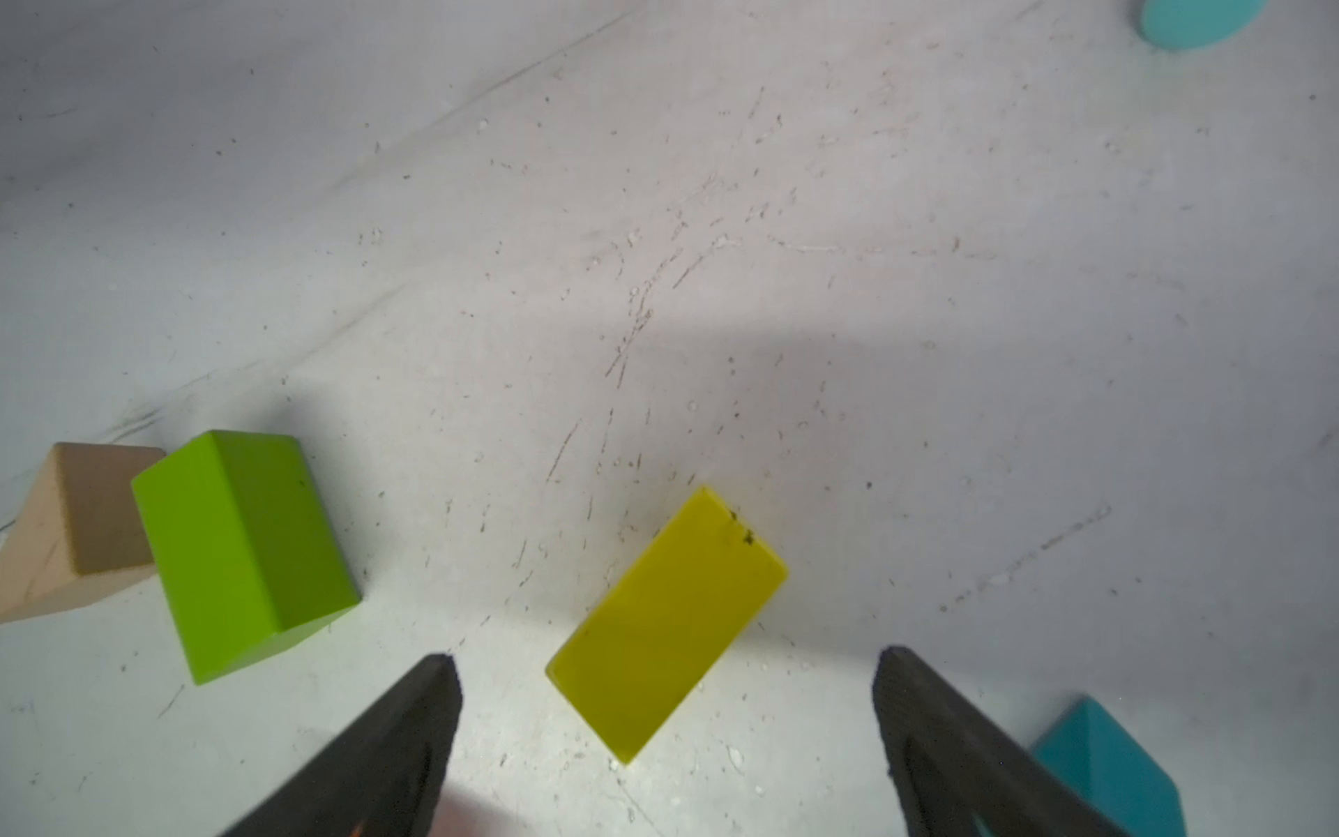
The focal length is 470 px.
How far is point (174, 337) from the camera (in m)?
0.178
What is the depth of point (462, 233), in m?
0.169
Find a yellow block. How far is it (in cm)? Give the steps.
Position in the image: (667, 623)
Edges: (616, 583), (712, 665)
Span in the image = √((712 - 616)² + (665 - 583)²) = 126 px
Physical span ≈ 3.0 cm
Distance = focal length · physical span / span in the image = 470 · 3.0 / 126 = 11.2 cm
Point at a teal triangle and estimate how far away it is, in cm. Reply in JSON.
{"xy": [1108, 768], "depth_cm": 11.5}
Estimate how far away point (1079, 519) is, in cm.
13.4
